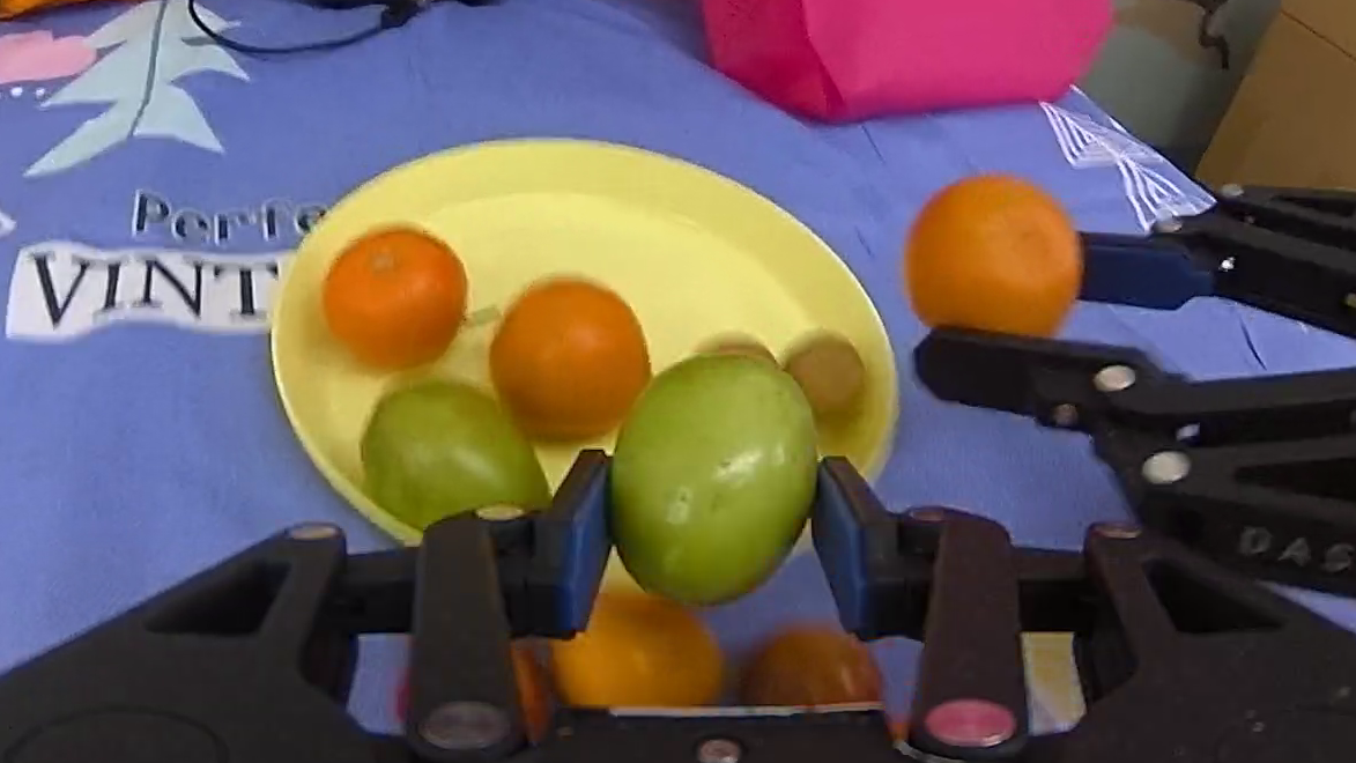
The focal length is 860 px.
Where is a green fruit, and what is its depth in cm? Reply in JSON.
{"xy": [712, 474], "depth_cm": 13.1}
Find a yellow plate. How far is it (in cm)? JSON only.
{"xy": [565, 207], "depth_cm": 31.3}
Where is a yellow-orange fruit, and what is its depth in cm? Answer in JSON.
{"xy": [635, 647], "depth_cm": 16.2}
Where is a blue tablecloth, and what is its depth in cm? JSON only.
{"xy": [44, 428], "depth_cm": 17.7}
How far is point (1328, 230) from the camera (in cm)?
18.2
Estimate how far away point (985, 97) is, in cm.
48.1
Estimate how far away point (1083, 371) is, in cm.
16.6
